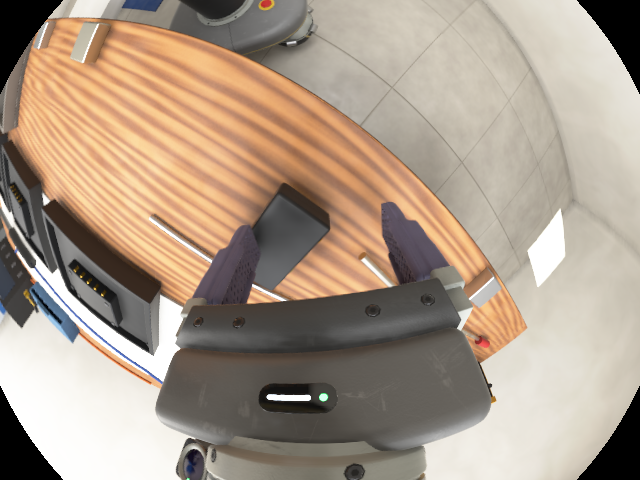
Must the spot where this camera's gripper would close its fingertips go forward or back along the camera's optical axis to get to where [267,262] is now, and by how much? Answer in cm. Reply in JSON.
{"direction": "forward", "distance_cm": 2.4}

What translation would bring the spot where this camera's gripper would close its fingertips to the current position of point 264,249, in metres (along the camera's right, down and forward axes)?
(-0.043, 0.015, 0.017)

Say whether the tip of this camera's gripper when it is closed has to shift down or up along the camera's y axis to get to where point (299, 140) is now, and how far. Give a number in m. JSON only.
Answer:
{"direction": "up", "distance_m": 0.069}

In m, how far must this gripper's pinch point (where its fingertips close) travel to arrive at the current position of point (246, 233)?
0.050

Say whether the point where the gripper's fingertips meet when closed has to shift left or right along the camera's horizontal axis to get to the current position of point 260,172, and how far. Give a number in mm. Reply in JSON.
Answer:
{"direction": "left", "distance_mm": 46}

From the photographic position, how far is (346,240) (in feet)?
0.654

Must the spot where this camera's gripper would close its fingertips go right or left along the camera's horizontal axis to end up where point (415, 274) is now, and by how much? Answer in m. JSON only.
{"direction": "right", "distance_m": 0.043}

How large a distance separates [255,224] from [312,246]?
48 mm

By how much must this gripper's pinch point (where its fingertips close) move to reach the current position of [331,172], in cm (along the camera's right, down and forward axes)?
(1.1, -4.7, 1.1)

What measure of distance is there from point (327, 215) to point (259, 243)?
0.199 feet

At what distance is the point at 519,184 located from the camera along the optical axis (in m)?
0.866

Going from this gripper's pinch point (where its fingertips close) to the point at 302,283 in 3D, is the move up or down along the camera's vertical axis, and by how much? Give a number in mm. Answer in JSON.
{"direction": "down", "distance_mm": 55}

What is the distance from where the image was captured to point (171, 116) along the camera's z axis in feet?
0.423

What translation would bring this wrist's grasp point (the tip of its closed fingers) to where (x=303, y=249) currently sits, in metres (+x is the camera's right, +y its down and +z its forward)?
(-0.011, 0.015, 0.017)

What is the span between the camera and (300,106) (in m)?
0.135

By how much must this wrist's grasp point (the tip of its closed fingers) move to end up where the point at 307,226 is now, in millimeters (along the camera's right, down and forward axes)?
(-7, -3, 6)

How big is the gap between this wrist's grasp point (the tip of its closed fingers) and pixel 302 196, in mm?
34

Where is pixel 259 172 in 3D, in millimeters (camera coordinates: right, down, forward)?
(-50, -55, 163)

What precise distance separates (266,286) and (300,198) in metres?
0.090

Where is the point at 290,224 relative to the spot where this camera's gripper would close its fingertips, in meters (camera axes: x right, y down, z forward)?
(-0.020, -0.004, 0.004)
